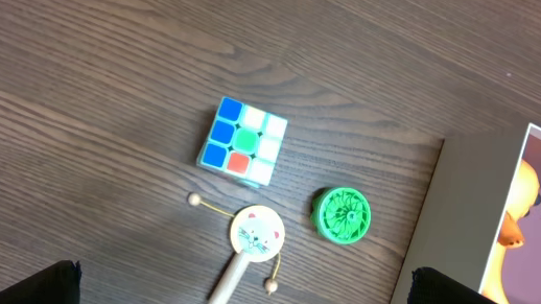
How much distance separates the camera from the spot at <128, 38>? Give it in meters. Answer: Its depth is about 0.304 m.
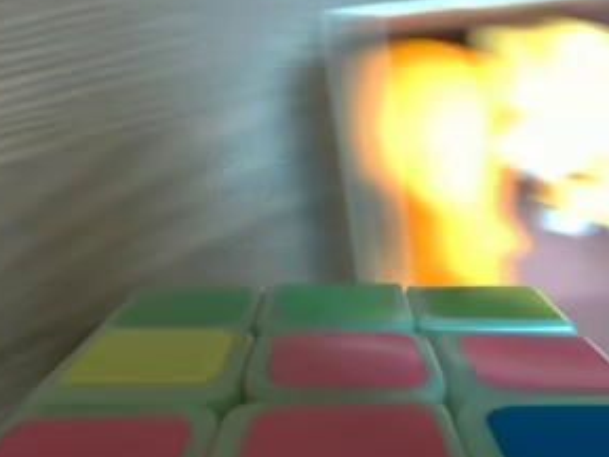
How much distance separates the camera from the spot at <481, 268>? Give it in meters. Answer: Its depth is about 0.255 m.
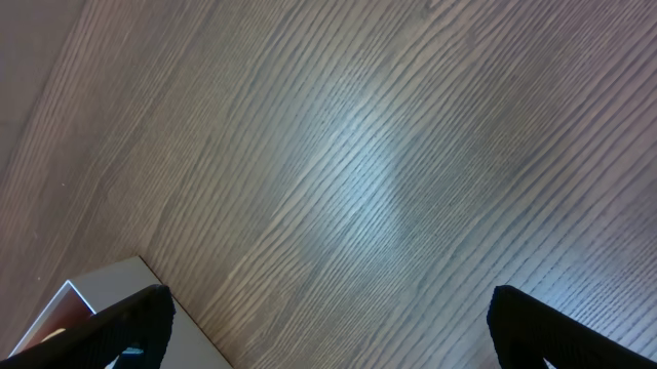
How much distance separates the camera from the spot at <301, 60>? Give it in meters. Answer: Its depth is about 0.353 m.
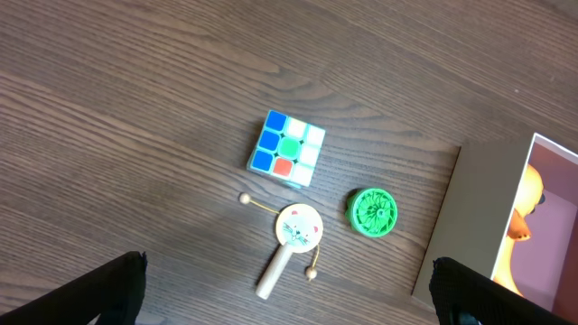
How much distance separates the camera from the spot at <535, 23>? Give it in meters. Answer: Its depth is about 0.403 m.
